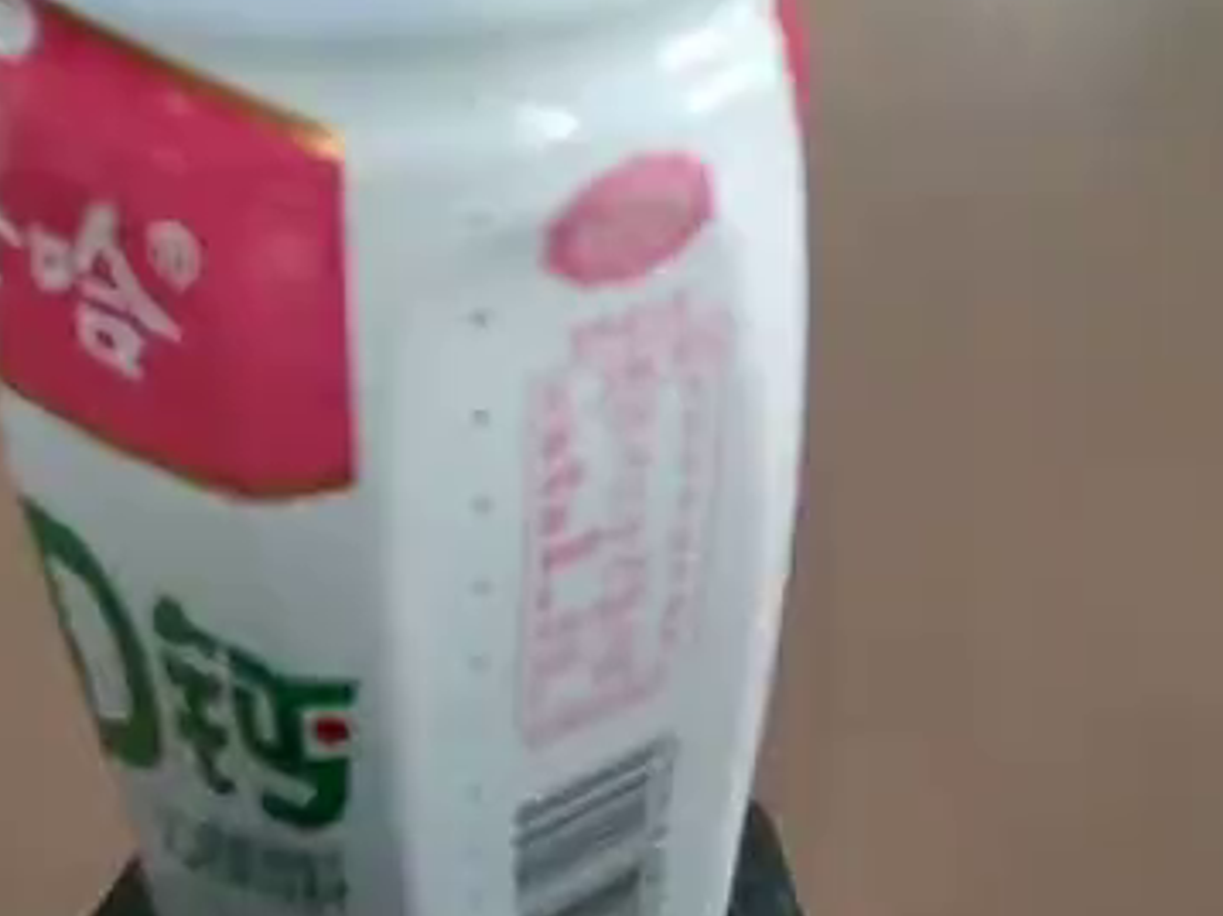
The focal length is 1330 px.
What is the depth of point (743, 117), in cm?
7.0
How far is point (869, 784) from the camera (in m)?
0.219
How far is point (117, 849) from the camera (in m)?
0.207
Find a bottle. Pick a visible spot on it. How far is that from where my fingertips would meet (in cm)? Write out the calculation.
Where the fingertips would meet: pixel (472, 859), depth: about 15.6 cm
Bottle: pixel (387, 155), depth: about 6.2 cm
Forward = object depth - fingertip depth = 6.2 - 15.6 = -9.4 cm
Right of the fingertips: about 0.1 cm
Down from the fingertips: about -6.3 cm
Distance = sqrt(forward^2 + right^2 + down^2) = sqrt((-9.4)^2 + 0.1^2 + (-6.3)^2) = 11.3 cm
